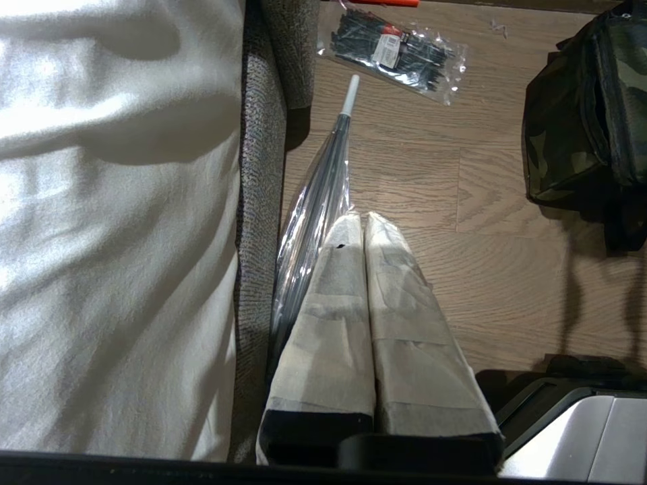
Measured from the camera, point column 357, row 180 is 680 millimetres away.
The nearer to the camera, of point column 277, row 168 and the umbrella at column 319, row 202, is point column 277, row 168.
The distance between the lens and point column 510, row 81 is 691 millimetres.
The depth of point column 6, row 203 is 114 millimetres.
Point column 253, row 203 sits 367 millimetres from the camera.
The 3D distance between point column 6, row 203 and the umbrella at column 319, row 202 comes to 549 millimetres.
